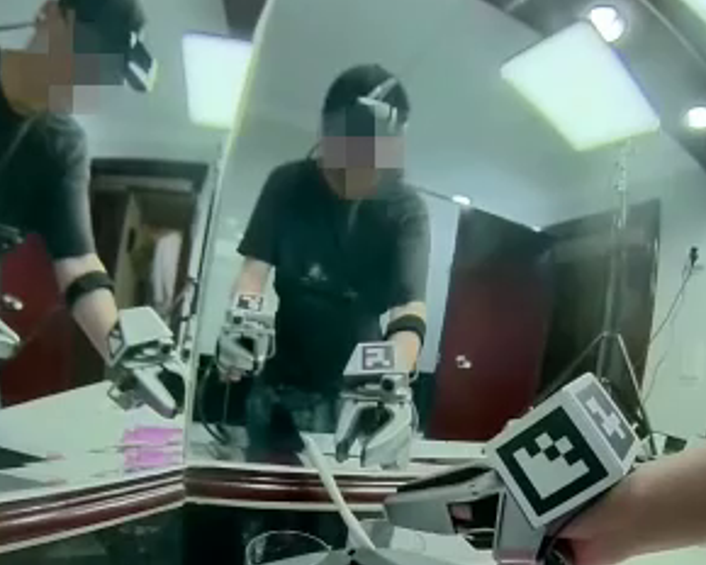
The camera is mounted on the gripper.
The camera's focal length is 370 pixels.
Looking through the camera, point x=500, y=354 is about 201.0 centimeters away.
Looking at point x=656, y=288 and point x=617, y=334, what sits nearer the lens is point x=617, y=334.
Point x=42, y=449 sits 48.9 centimeters from the camera.
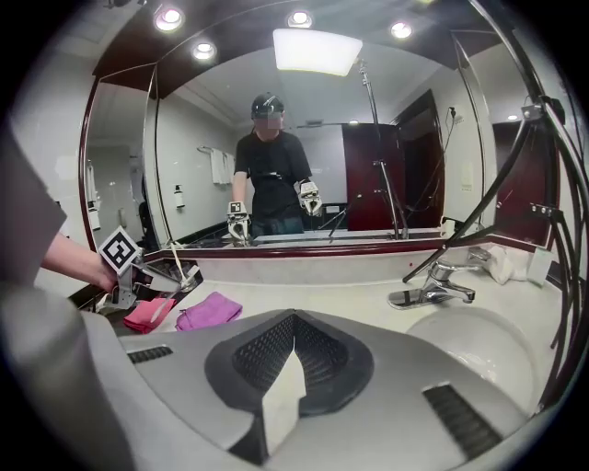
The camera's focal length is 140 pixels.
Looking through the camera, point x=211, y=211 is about 122.8 centimeters away.
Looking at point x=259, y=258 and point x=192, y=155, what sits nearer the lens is point x=259, y=258.
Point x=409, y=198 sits 143.8 centimeters from the camera.
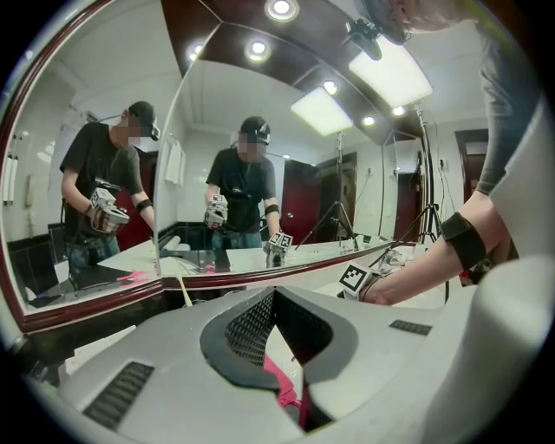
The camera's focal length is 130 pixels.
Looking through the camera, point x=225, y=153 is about 83.3 centimeters away.
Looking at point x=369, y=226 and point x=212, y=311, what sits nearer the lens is point x=212, y=311.
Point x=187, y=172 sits 142.4 centimeters from the camera.
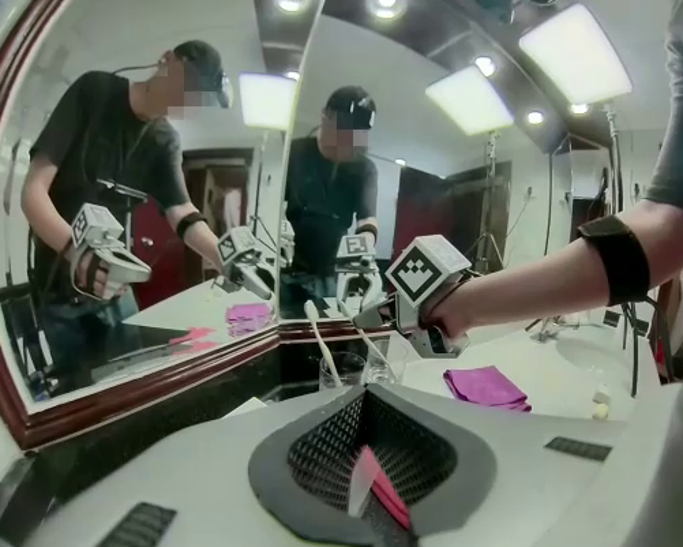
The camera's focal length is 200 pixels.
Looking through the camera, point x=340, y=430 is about 7.6 centimeters away.
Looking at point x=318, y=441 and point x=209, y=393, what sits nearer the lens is point x=318, y=441.
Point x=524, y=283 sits 17.8 centimeters from the camera.
